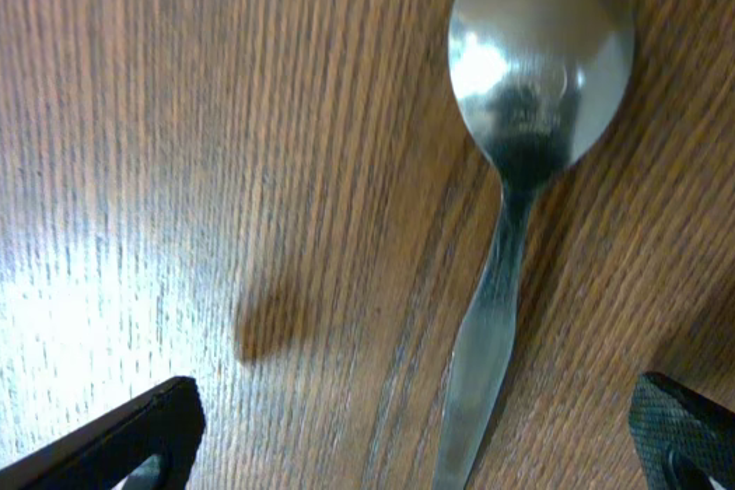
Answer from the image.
- shift to point the fingers at the spoon seen at (541, 37): right by 1.9 cm; up by 7.0 cm
